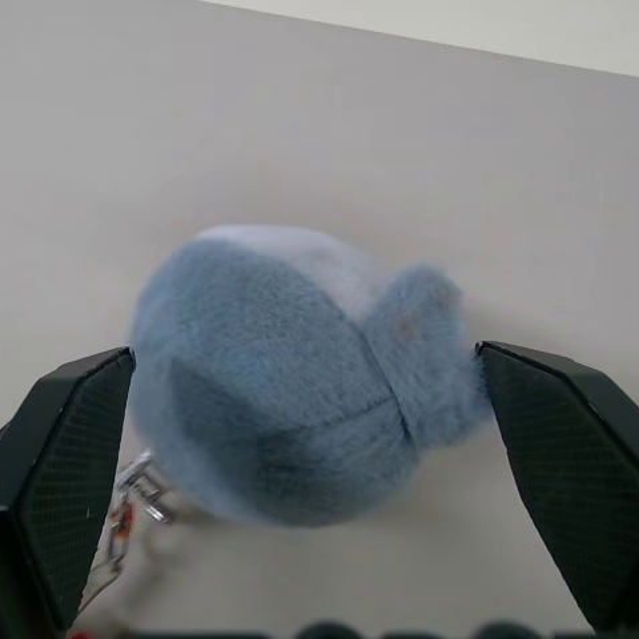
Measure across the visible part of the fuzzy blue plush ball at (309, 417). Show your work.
Physical size: about 6.3 cm
Endpoints: (307, 525), (313, 232)
Size in the image = sqrt((313 - 307)^2 + (525 - 232)^2) = 293 px
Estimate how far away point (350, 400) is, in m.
0.097
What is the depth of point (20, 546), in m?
0.060
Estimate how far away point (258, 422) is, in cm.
10.0
